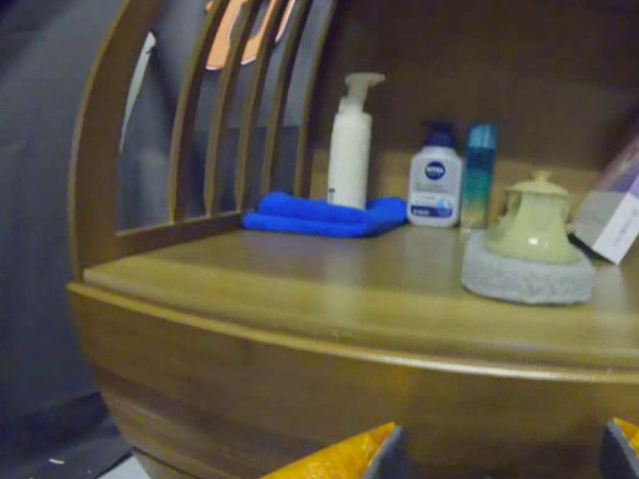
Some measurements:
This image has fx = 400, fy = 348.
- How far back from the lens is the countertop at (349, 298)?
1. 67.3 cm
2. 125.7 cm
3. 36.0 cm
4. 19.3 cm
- 4.
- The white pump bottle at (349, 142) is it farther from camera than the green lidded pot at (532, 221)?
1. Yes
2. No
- 1.
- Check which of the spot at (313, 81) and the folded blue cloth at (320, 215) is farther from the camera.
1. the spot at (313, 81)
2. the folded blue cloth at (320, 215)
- 1.
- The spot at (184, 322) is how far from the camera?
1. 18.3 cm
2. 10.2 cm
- 1.
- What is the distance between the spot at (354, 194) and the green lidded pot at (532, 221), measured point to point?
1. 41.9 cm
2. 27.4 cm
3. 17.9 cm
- 2.
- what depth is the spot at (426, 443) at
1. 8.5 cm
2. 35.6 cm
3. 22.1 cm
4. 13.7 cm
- 4.
